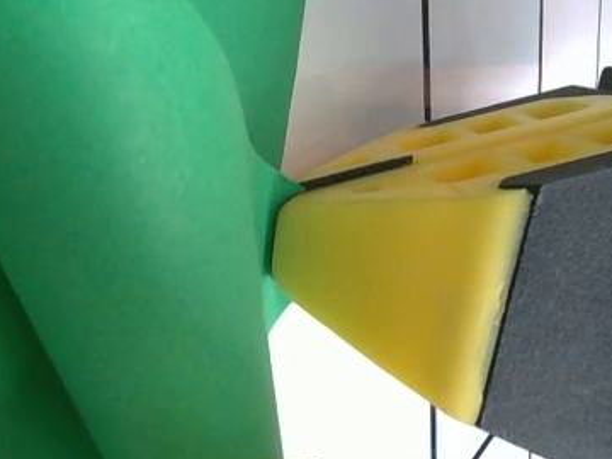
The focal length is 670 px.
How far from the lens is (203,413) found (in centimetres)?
7.7

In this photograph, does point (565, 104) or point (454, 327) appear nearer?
point (454, 327)

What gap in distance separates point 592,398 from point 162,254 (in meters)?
0.065

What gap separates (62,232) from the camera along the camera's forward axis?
0.215ft

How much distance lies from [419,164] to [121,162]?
55 millimetres

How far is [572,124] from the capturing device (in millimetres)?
109

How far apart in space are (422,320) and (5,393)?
5.3 cm

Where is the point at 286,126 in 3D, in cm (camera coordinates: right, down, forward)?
(-0.3, -1.8, 12.2)

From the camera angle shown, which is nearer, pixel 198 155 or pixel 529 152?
pixel 198 155

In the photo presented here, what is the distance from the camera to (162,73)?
0.065m

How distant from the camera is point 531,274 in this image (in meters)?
0.088

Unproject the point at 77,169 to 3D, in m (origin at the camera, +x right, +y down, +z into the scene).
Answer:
(-0.021, -0.006, 0.064)

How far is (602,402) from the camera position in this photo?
0.312ft

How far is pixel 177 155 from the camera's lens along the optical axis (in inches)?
2.67

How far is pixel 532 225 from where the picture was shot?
0.085m

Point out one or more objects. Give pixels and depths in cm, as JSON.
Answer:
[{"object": "paper", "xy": [51, 177], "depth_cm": 6.4}]

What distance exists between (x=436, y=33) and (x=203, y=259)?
0.388 ft

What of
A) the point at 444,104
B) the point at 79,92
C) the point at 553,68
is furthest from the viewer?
the point at 553,68
